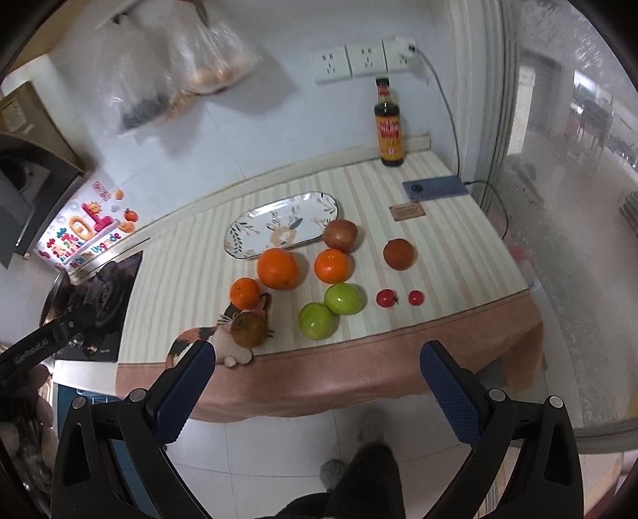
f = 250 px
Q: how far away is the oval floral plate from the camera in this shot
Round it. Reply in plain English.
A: From the viewpoint of this photo, the oval floral plate is 57 centimeters away.
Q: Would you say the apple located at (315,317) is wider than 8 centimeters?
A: No.
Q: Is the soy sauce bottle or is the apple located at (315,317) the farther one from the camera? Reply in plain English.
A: Out of the soy sauce bottle and the apple located at (315,317), the one further from the camera is the soy sauce bottle.
